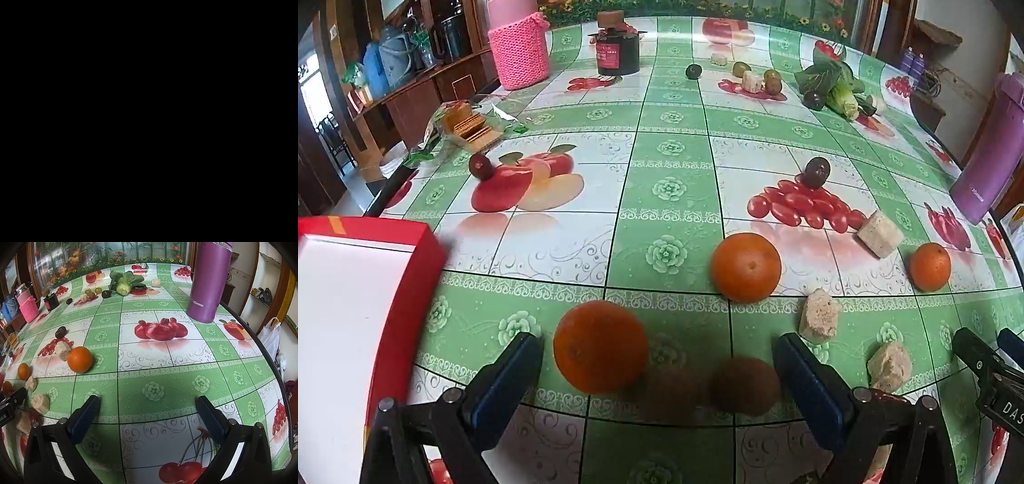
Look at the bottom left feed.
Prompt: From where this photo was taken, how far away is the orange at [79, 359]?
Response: ~111mm

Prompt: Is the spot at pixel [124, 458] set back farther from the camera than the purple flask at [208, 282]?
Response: no

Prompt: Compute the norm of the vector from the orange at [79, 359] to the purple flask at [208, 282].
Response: ~223mm

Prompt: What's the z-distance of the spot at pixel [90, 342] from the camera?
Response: ~161mm

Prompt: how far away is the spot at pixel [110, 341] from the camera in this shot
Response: ~162mm

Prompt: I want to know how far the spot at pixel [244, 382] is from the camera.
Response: ~120mm

